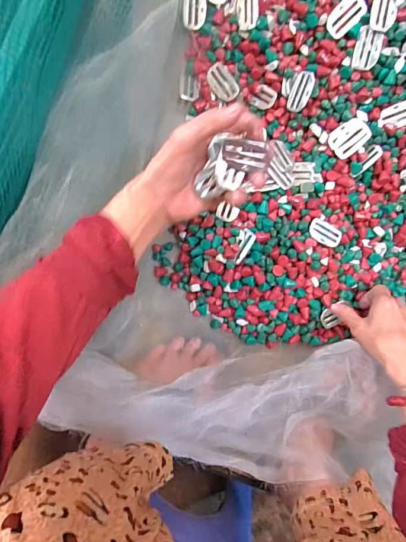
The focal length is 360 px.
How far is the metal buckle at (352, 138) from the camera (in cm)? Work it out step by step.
Edges: (332, 151), (366, 123)
Actual span ≈ 5.5 cm
Apparent span = √((366 - 332)² + (151 - 123)²) = 44 px
Depth = focal length · actual span / apparent span = 360 · 5.5 / 44 = 45.0 cm
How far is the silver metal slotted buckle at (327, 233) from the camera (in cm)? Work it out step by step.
Edges: (309, 225), (340, 241)
Actual span ≈ 4.6 cm
Apparent span = √((340 - 309)² + (241 - 225)²) = 35 px
Depth = focal length · actual span / apparent span = 360 · 4.6 / 35 = 47.3 cm
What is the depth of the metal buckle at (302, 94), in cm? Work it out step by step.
Edges: (305, 71), (296, 112)
Actual span ≈ 5.2 cm
Apparent span = √((305 - 296)² + (112 - 71)²) = 42 px
Depth = focal length · actual span / apparent span = 360 · 5.2 / 42 = 44.6 cm
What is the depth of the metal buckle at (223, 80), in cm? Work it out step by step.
Edges: (211, 66), (234, 100)
Actual span ≈ 5.2 cm
Apparent span = √((234 - 211)² + (100 - 66)²) = 41 px
Depth = focal length · actual span / apparent span = 360 · 5.2 / 41 = 45.7 cm
